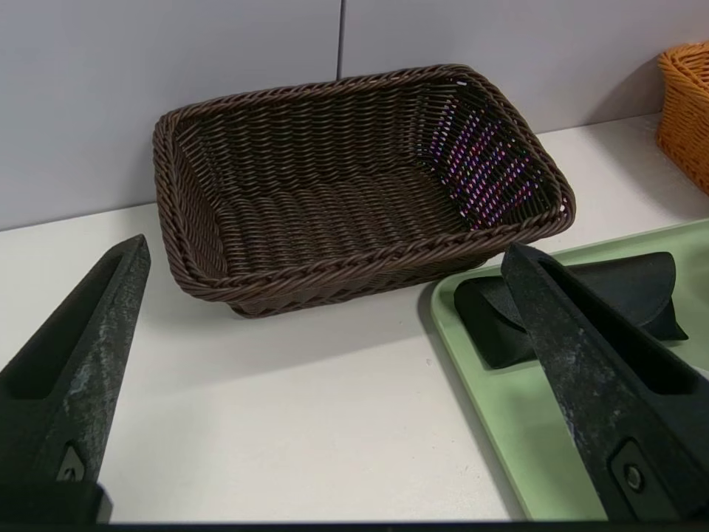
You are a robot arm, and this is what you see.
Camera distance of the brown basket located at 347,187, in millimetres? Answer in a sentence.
From the lens, the brown basket located at 347,187 is about 479 mm away.
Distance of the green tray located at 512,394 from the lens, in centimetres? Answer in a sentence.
The green tray located at 512,394 appears at a camera distance of 35.7 cm.
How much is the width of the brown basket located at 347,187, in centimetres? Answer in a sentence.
Width-wise, the brown basket located at 347,187 comes in at 18.9 cm.
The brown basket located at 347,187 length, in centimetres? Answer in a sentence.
The span of the brown basket located at 347,187 along its longest direction is 29.9 cm.
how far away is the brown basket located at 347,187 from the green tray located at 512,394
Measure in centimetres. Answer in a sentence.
The real-world distance between the green tray located at 512,394 and the brown basket located at 347,187 is approximately 24.0 cm.
